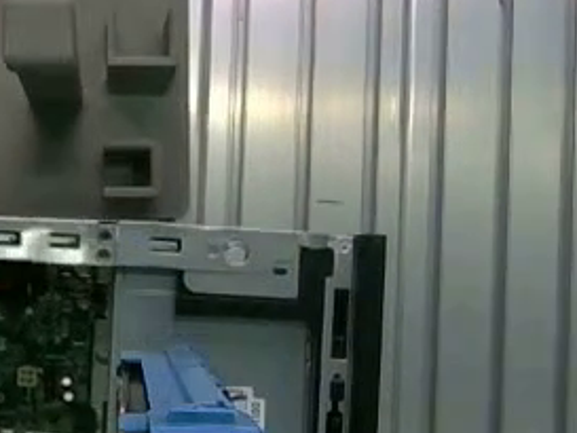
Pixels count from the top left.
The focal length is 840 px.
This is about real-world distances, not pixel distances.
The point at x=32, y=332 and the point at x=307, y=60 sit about 226 millimetres from each other.
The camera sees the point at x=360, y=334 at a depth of 325 millimetres.
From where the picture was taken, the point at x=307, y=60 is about 510 millimetres away.
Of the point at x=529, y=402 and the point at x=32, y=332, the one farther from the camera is the point at x=529, y=402.
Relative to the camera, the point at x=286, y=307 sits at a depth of 331 millimetres.
